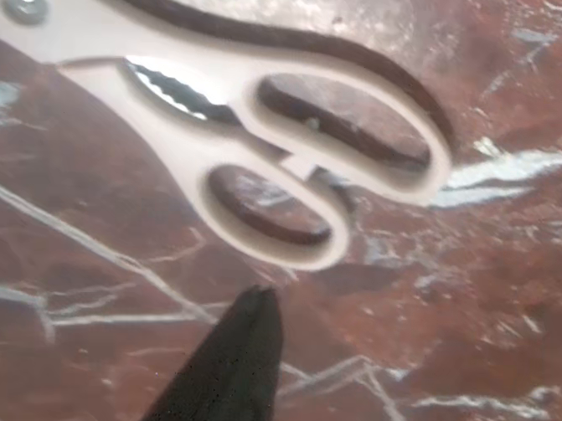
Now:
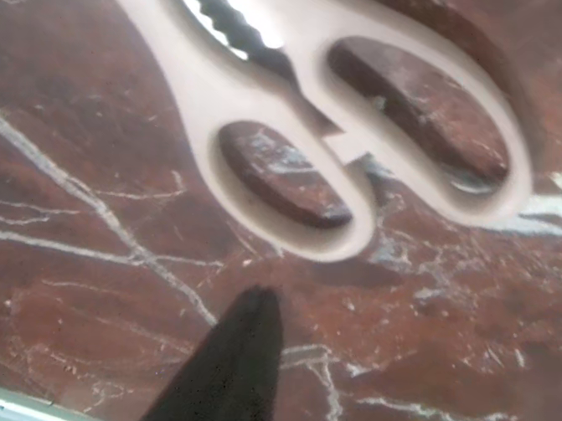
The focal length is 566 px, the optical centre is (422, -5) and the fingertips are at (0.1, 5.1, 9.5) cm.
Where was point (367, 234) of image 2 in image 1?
[346, 236]
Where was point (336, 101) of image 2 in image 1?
[276, 130]
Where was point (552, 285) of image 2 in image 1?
[523, 244]
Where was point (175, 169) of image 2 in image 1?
[190, 225]
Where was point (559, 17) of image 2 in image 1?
[416, 16]
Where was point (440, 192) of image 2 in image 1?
[385, 183]
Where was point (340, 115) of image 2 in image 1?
[283, 141]
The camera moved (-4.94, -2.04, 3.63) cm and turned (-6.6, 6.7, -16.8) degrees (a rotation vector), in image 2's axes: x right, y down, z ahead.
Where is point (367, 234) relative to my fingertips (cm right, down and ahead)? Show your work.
Same point in image 1: (346, 236)
Lens distortion: small
Corrected for the turn = (346, 236) rotated by (6.6, -6.7, 16.8) degrees = (225, 128)
Disparity in x = 225 - 367 = -142 px
Pixels from centre = 225 - 422 = -197 px
Depth = (focal length * move right - pixels from centre * move ahead) / disparity = (566 * (-4.94) - (-197) * 3.63) / (-142) = (-2796.04 - (-715.11)) / (-142) = -2080.93 / (-142) = 14.7 cm
Right of the camera ~ -1.4 cm
Down from the camera ~ 5.8 cm
Offset = (right, down, depth) - fingertips = (-1.4, 5.8, 14.7) - (0.1, 5.1, 9.5) = (-1.5, 0.7, 5.2) cm
Between the fingers? no
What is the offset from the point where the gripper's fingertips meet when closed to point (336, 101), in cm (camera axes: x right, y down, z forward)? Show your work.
Same point in image 1: (276, 130)
Lens distortion: small
Corrected for the turn = (276, 130) rotated by (6.6, -6.7, 16.8) degrees = (182, 9)
Disparity in x = 182 - 336 = -154 px
Pixels from centre = 182 - 422 = -240 px
Depth = (focal length * move right - pixels from centre * move ahead) / disparity = (566 * (-4.94) - (-240) * 3.63) / (-154) = (-2796.04 - (-871.2)) / (-154) = -1924.84 / (-154) = 12.5 cm
Right of the camera = (x - centre x) * depth / focal length = (336 - 422) * 12.5 / 566 = -1.9 cm
Down from the camera = (y - centre y) * depth / focal length = (101 - (-5)) * 12.5 / 566 = 2.3 cm
Offset = (right, down, depth) - fingertips = (-1.9, 2.3, 12.5) - (0.1, 5.1, 9.5) = (-2.0, -2.8, 3.0) cm
Between the fingers? no
